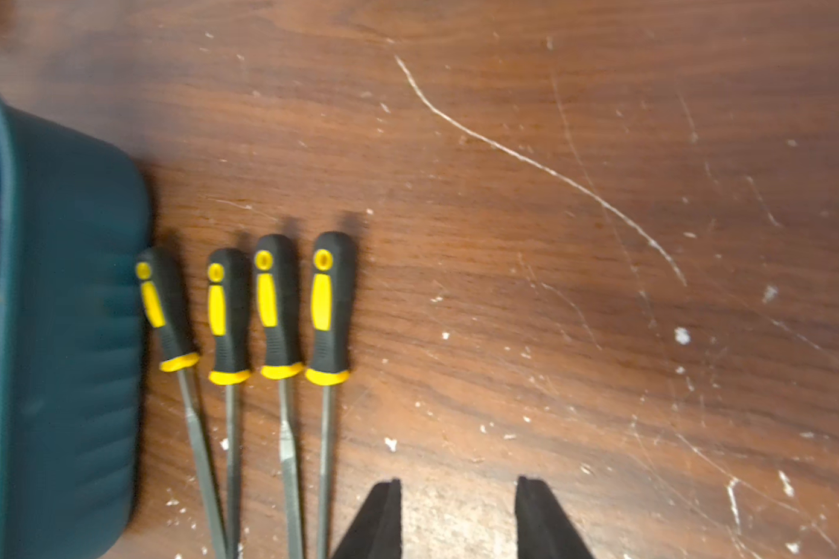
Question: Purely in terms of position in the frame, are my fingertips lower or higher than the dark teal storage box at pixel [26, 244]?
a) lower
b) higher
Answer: a) lower

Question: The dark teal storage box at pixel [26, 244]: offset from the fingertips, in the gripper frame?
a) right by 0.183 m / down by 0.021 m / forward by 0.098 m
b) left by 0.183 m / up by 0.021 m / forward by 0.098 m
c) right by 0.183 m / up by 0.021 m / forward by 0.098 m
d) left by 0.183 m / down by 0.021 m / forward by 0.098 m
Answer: b) left by 0.183 m / up by 0.021 m / forward by 0.098 m

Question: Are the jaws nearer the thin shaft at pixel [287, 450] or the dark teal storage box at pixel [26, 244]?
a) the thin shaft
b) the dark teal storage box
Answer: a) the thin shaft

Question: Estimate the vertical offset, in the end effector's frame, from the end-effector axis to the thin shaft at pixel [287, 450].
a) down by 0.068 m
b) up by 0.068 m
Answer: a) down by 0.068 m

